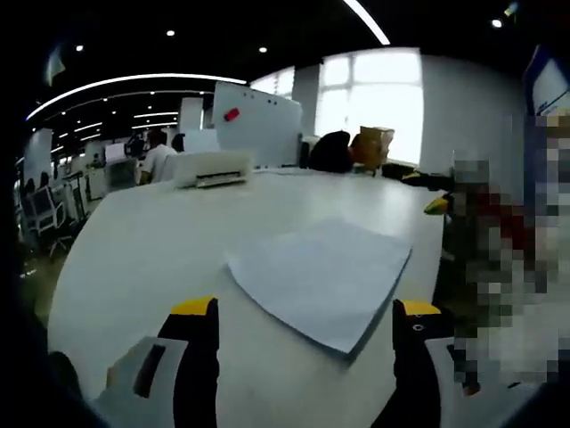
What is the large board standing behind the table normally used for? Writing and drawing with markers
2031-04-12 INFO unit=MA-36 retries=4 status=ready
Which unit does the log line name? The log line names unit MA-36.
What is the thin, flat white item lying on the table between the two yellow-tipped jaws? It is a sheet of paper.
Along the viewing direction, how far away is the brown paper bag seen at x=374, y=147, in cm? Format: JSON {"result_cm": 153.9}
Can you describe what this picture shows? A gripper with two yellow-tipped jaws is held over a white table with a sheet of paper on it, in an office with a whiteboard, a bright window and ceiling lights.
Is the white table seen at x=160, y=241 more remote from the camera than the whiteboard seen at x=258, y=120? Format: JSON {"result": false}
